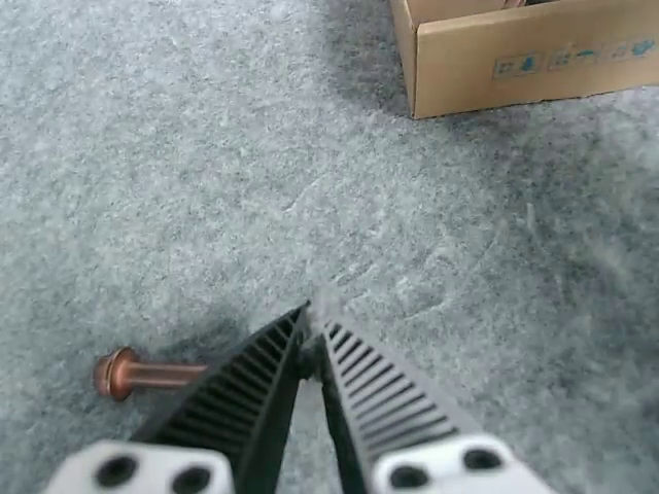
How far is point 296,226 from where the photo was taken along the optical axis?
21.3 centimetres

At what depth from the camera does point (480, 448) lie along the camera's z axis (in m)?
0.08

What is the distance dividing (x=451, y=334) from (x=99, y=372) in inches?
5.44

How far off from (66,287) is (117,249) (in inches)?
1.11

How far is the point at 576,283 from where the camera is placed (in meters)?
0.18

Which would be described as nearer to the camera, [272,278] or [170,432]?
[170,432]

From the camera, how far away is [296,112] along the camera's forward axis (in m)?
0.24

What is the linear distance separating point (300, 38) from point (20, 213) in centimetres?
17.7

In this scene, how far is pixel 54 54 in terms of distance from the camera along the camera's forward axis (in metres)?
0.29

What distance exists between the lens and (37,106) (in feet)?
0.89

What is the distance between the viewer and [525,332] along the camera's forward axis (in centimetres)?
17.8

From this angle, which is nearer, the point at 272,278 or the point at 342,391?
the point at 342,391

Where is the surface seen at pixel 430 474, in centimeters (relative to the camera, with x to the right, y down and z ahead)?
(1.6, 3.6, 7.3)

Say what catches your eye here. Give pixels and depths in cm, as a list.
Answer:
- copper bolt (135,374): 18.4 cm

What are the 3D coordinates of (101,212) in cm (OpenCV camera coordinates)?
(-11.4, -1.7, 23.2)

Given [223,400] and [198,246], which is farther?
[198,246]

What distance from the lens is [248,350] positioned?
11.6 cm

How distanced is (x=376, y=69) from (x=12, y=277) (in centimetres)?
20.9
